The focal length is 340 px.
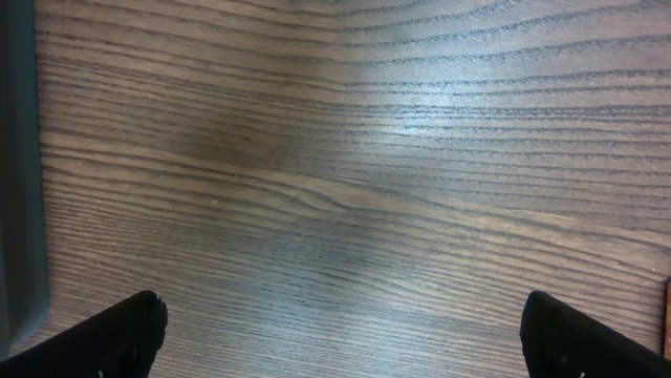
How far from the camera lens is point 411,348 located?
0.693 feet

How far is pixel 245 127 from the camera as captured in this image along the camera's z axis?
0.181 m

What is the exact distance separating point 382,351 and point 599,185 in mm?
156

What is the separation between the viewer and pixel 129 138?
0.186m

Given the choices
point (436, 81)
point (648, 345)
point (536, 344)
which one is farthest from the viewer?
point (648, 345)

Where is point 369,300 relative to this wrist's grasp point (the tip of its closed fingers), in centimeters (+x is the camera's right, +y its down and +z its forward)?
(2.0, 3.3, 10.9)

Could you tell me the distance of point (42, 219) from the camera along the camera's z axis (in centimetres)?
19.9

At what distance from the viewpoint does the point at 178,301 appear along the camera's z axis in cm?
21.1

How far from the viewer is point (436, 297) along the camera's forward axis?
202 mm

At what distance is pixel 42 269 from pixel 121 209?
65 millimetres

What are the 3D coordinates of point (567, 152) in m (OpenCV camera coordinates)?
(0.121, -0.020, 0.177)

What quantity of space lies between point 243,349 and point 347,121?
0.157m

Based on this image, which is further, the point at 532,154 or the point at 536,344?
the point at 532,154

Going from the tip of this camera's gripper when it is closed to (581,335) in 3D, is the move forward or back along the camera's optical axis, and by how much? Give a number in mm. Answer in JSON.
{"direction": "back", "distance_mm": 27}

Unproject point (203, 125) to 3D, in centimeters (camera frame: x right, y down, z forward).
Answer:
(-7.1, -3.5, 18.2)

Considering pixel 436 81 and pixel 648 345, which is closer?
pixel 436 81

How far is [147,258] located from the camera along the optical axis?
0.204 metres

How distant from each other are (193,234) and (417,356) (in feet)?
0.513

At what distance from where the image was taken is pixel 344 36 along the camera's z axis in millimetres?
168

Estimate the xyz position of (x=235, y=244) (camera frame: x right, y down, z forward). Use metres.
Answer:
(-0.059, 0.031, 0.199)

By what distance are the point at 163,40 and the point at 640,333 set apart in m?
0.316

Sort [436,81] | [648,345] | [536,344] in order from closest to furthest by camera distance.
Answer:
[536,344] → [436,81] → [648,345]

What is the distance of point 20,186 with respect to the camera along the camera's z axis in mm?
181

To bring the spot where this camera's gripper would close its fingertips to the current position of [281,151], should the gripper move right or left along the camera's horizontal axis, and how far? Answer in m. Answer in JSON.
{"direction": "left", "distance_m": 0.029}

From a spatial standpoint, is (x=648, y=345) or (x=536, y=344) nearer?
(x=536, y=344)

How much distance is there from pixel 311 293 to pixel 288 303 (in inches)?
0.64

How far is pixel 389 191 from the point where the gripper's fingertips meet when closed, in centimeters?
10.2
